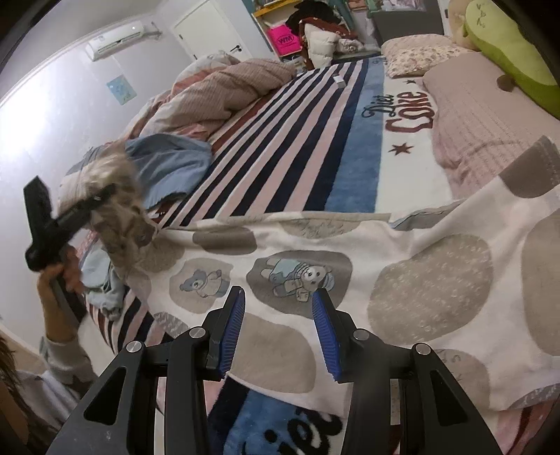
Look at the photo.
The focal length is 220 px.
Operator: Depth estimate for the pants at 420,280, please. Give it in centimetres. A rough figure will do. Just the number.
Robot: 13
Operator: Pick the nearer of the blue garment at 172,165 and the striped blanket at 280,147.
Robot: striped blanket
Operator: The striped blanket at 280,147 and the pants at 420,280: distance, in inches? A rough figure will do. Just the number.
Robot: 16
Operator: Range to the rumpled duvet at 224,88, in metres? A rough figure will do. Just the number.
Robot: 0.69
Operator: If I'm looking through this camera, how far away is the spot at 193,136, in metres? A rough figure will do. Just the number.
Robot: 0.65
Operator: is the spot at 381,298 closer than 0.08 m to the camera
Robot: no
